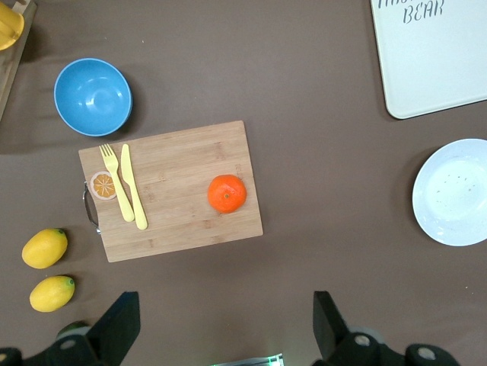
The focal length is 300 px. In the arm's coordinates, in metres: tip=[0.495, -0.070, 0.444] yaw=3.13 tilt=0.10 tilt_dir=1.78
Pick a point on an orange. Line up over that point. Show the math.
Orange: pixel (227, 192)
Spot straight below the gripper: (235, 179)
Offset right in the picture: about -0.016 m
Offset up in the picture: about -0.020 m
Picture right, in the arm's axes = (cos(yaw), sin(yaw)) = (cos(3.13), sin(3.13)) = (-1.000, 0.012)
Picture up, in the arm's axes = (-sin(yaw), cos(yaw)) = (-0.012, -1.000)
Move = offset right * picture right + offset up * picture up = -0.016 * (-1.000, 0.012) + (-0.020) * (-0.012, -1.000) = (0.016, 0.020) m
New position = tip + move = (0.495, -0.070) + (0.016, 0.020) = (0.511, -0.050) m
Distance to move = sqrt(0.016^2 + 0.020^2) = 0.026 m
Lined up before the move (within 0.02 m)? 0.026 >= 0.02, so no
